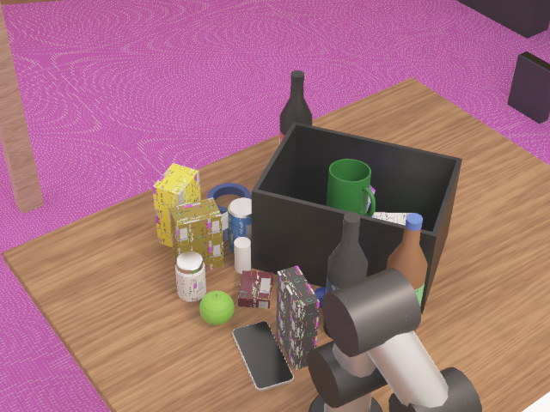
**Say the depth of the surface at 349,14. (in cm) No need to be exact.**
424

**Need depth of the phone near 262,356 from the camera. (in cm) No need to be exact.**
170

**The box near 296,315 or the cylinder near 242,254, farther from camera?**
cylinder

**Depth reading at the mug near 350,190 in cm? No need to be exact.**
175

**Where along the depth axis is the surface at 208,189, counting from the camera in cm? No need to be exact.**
210

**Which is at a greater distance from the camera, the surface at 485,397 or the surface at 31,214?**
surface at 31,214

